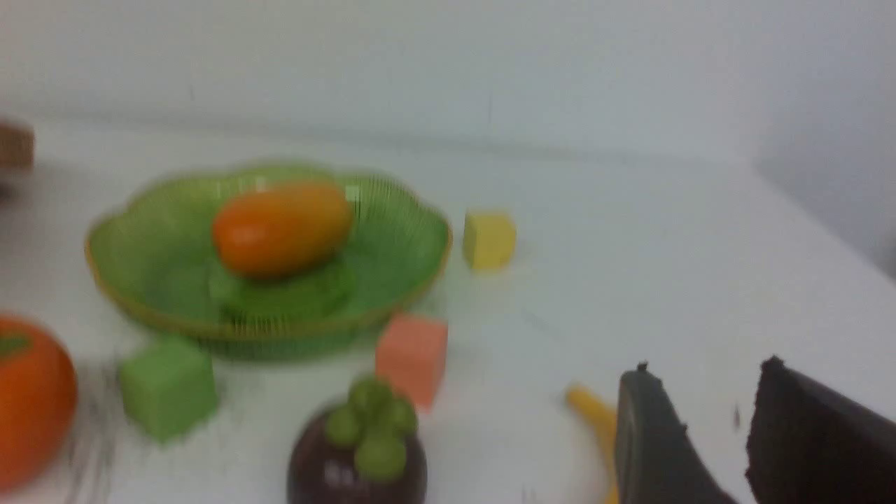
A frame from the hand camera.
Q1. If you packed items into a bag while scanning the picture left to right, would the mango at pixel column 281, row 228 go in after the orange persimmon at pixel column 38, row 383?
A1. yes

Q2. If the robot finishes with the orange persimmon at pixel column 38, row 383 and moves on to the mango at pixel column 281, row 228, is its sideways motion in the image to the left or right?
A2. right

